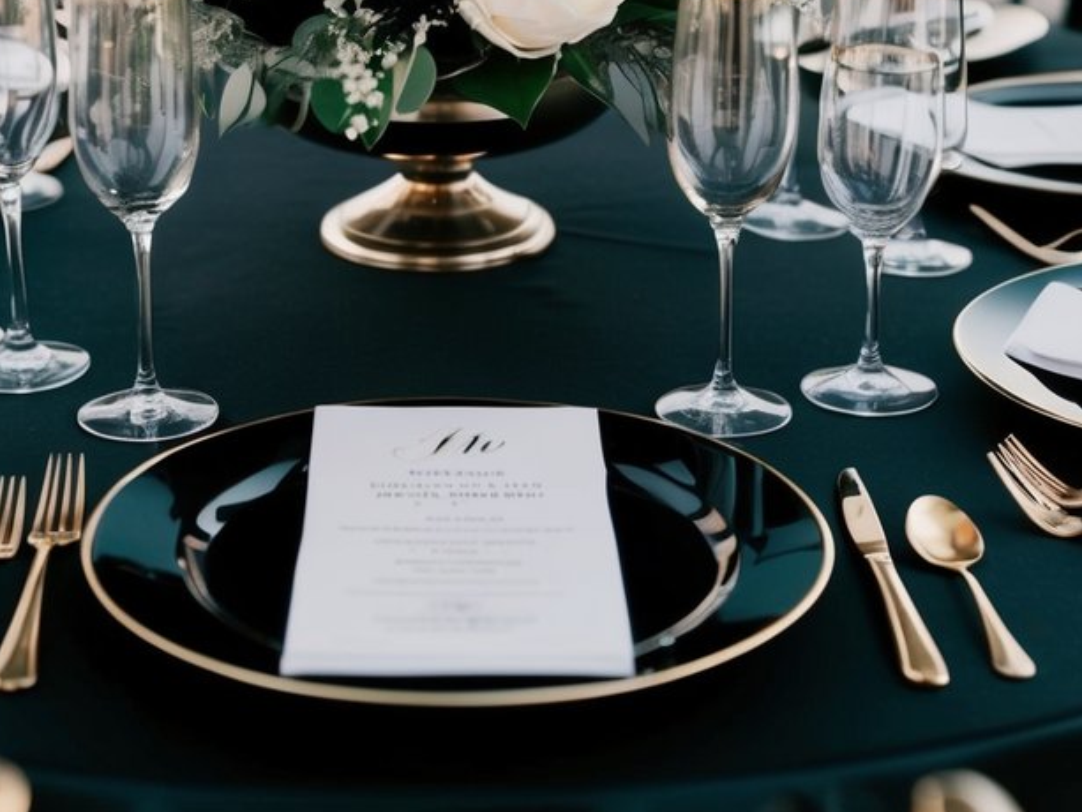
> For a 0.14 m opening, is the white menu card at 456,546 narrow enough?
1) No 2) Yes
2
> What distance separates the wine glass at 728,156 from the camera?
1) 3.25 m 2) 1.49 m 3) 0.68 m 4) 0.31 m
2
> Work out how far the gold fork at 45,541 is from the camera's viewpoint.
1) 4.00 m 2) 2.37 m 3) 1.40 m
3
